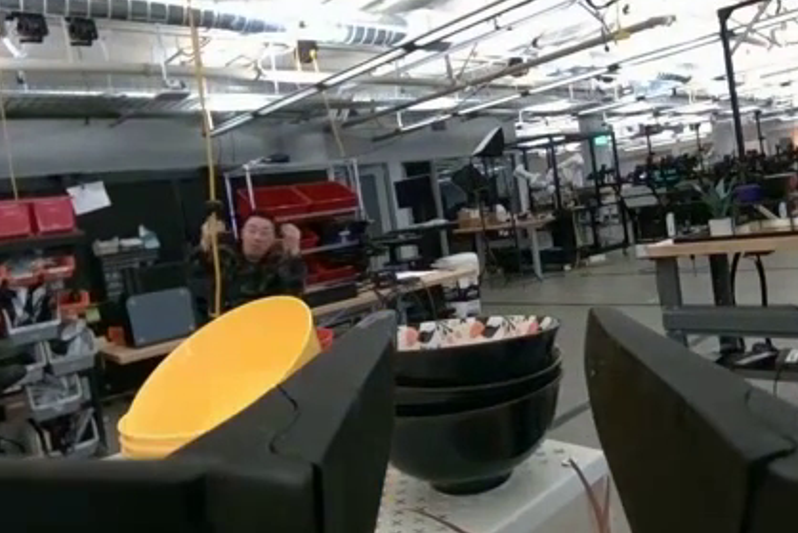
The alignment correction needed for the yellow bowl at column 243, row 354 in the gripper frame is 5 inches to the left and 6 inches down.
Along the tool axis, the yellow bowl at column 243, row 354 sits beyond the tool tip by 10 inches.
